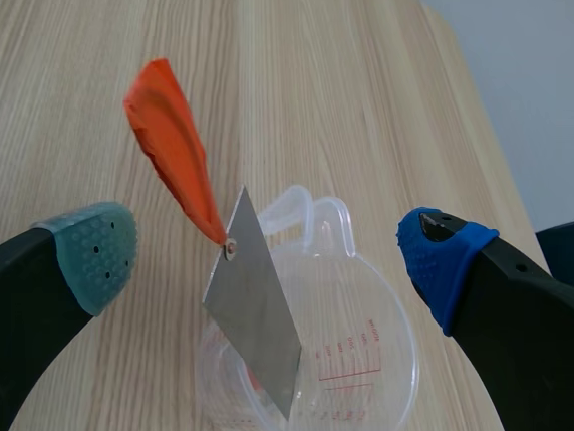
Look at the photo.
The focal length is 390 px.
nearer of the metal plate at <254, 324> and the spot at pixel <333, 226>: The metal plate at <254, 324>
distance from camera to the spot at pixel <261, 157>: 311 millimeters
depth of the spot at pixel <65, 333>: 99 millimeters
